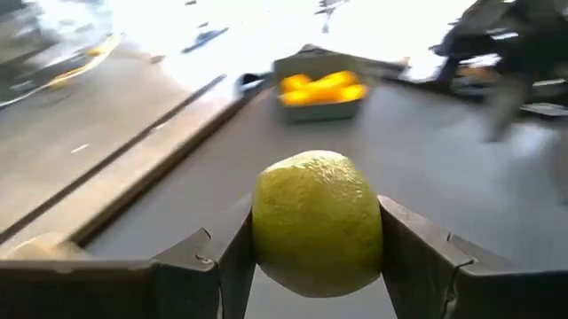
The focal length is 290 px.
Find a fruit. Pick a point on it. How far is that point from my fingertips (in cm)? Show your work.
Where the fingertips would meet: pixel (313, 213), depth: about 11.0 cm
Fruit: pixel (316, 216), depth: about 8.3 cm
Ahead = object depth - fingertip depth = 8.3 - 11.0 = -2.7 cm
Right of the fingertips: about -0.2 cm
Down from the fingertips: about -0.4 cm
Straight-line distance = sqrt(ahead^2 + right^2 + down^2) = sqrt((-2.7)^2 + (-0.2)^2 + (-0.4)^2) = 2.7 cm
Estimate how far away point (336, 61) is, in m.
0.64
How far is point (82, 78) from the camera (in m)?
2.75
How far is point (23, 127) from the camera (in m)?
2.21
